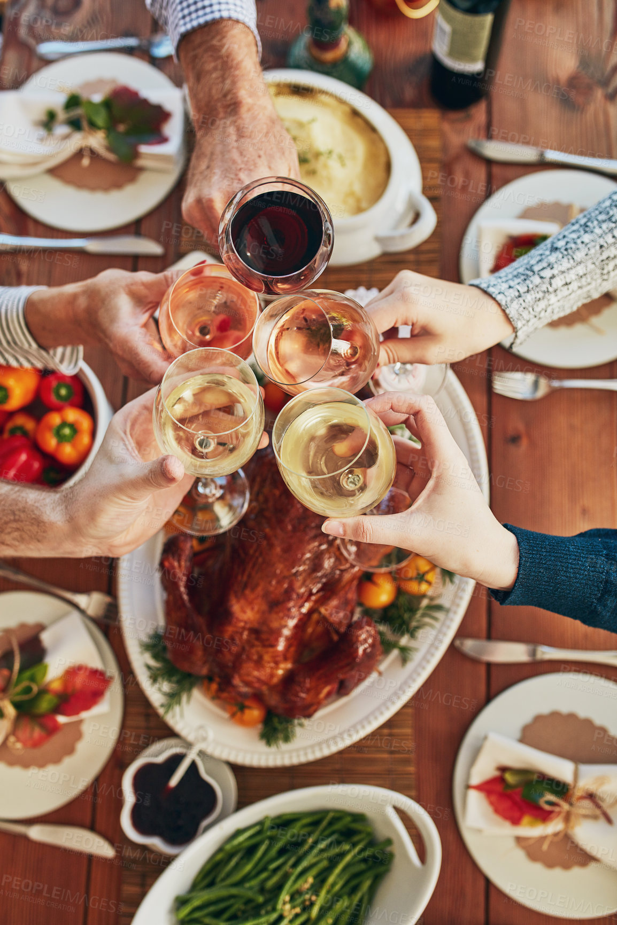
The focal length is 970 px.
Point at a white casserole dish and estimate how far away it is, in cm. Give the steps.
Location: (395, 193)
Opposite edges: (331, 77), (401, 249)
Size in pixels = √((401 - 331)² + (249 - 77)²) = 186 px
Actual size ≈ 21.2 cm
Distance from the camera = focal length × actual size / size in pixels = 970 × 21.2 / 186 = 110.6 cm
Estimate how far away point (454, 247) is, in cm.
115.0
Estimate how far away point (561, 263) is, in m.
0.97
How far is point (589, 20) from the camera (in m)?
1.22
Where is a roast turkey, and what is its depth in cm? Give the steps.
Location: (269, 605)
Opposite edges: (246, 466), (317, 708)
Size in pixels = √((317 - 246)² + (708 - 466)²) = 252 px
Actual size ≈ 26.3 cm
Distance from the camera = focal length × actual size / size in pixels = 970 × 26.3 / 252 = 101.2 cm
